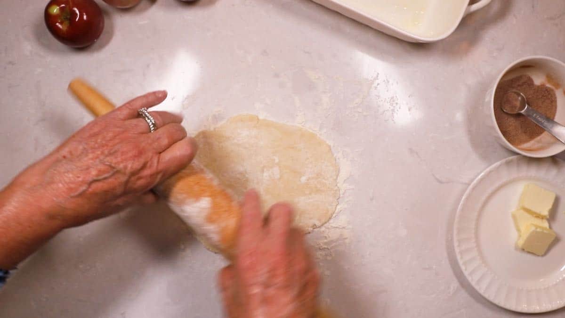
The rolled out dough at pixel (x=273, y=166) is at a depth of 75.6 cm.
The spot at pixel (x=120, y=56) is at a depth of 78.0 cm.
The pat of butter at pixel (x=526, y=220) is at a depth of 74.3 cm.
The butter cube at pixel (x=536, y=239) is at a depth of 73.6 cm.
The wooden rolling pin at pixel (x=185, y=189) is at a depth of 64.2 cm.
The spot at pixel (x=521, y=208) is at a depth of 74.6 cm.
